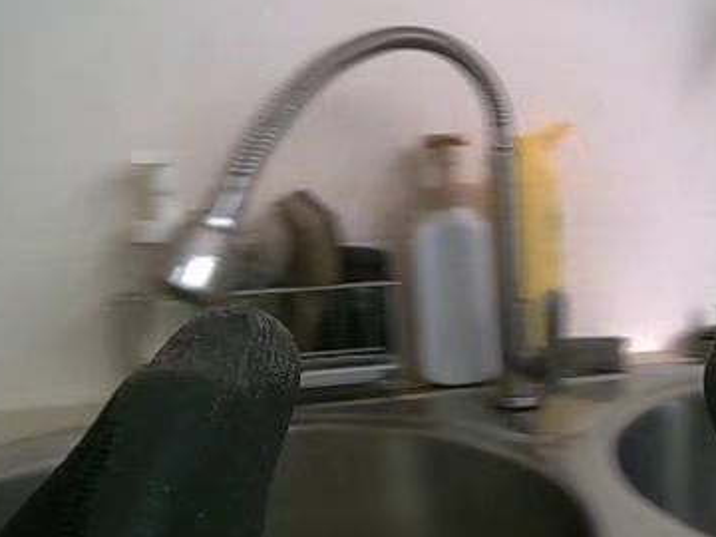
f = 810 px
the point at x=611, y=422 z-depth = 50.1 cm
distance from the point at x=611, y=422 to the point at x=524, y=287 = 10.7 cm
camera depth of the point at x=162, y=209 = 59.9 cm
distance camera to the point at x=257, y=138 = 43.9 cm
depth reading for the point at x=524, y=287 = 54.5 cm
